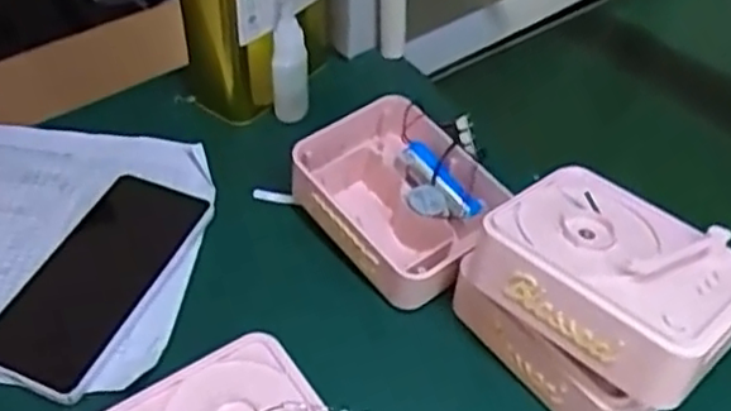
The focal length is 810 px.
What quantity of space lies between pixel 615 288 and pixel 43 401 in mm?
313

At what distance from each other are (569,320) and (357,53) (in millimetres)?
347

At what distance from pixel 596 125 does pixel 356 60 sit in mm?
417

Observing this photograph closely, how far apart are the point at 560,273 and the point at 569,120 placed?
0.581 meters

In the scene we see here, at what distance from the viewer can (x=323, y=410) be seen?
415 mm

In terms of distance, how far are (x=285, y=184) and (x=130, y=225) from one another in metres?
0.111

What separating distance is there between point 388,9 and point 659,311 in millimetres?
367

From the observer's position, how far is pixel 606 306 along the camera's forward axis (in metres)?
0.397

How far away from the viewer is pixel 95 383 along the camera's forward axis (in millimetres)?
461

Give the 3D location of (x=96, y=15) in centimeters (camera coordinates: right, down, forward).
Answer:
(-44.6, -31.5, 131.9)

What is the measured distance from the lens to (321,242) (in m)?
0.548

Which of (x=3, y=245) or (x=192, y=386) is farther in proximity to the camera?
(x=3, y=245)

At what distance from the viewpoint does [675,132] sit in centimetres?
101.6

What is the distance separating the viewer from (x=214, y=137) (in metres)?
0.598

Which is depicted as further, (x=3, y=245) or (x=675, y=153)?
(x=675, y=153)

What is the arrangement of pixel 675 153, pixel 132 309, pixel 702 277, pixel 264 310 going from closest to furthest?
pixel 702 277
pixel 132 309
pixel 264 310
pixel 675 153

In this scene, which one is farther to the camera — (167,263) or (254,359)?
(167,263)

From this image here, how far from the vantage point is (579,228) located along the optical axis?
1.468ft

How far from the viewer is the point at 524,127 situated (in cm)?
92.7

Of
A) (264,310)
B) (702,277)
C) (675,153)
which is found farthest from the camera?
(675,153)

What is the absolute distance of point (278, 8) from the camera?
56.4cm

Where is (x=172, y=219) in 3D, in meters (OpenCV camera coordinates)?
(-0.128, 0.009, 0.533)

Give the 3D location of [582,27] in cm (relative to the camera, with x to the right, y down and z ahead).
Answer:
(23.1, -19.0, 87.2)
